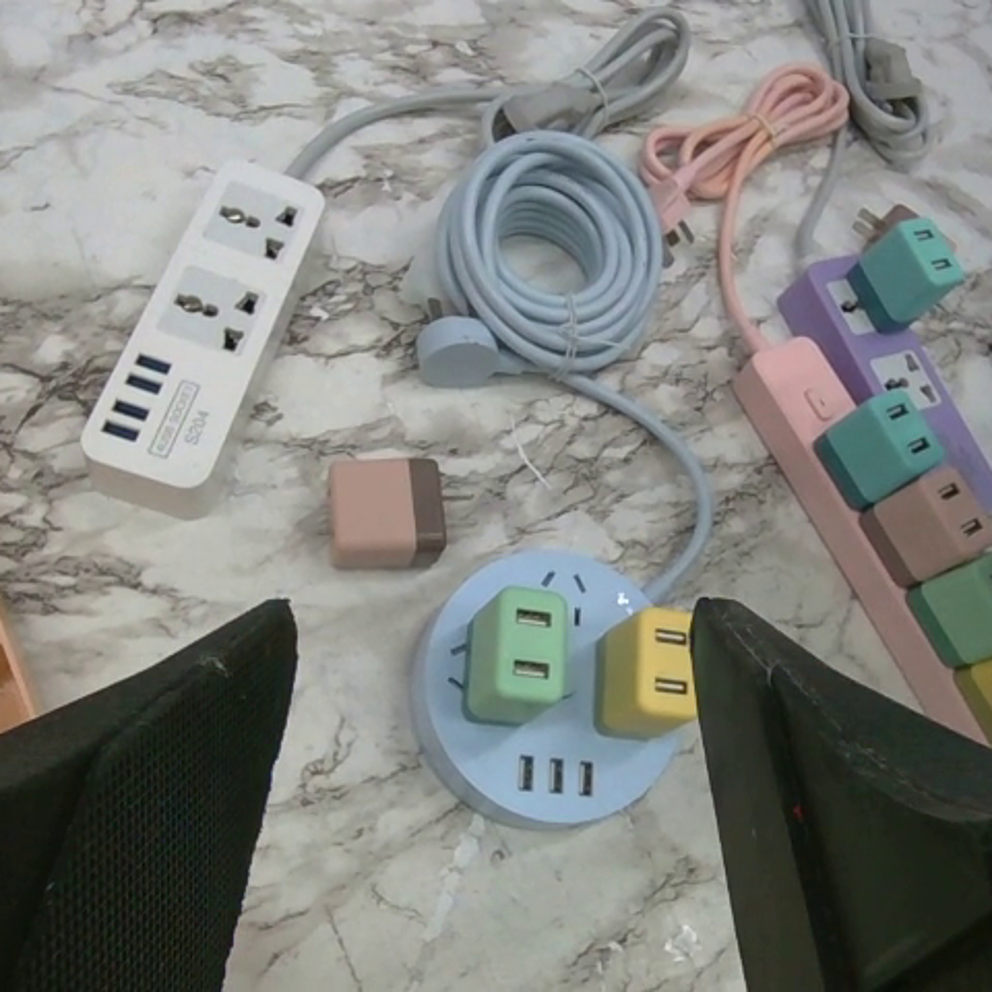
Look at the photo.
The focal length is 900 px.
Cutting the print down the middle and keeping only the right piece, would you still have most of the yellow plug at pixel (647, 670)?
yes
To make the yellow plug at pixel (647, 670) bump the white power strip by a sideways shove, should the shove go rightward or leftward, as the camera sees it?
leftward
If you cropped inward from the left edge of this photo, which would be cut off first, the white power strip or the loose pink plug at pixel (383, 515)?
the white power strip
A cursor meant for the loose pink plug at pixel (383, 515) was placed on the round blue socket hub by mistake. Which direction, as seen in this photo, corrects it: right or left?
left
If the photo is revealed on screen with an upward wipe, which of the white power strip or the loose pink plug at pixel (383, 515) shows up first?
the loose pink plug
